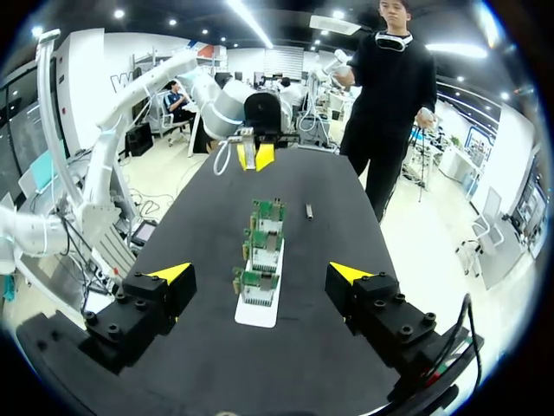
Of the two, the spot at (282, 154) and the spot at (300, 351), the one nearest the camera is the spot at (300, 351).
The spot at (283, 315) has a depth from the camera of 31 cm.
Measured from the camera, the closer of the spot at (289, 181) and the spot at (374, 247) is the spot at (374, 247).
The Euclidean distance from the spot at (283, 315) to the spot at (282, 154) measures 69 cm.
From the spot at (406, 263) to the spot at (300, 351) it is 156 cm.
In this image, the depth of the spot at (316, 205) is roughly 57 cm.
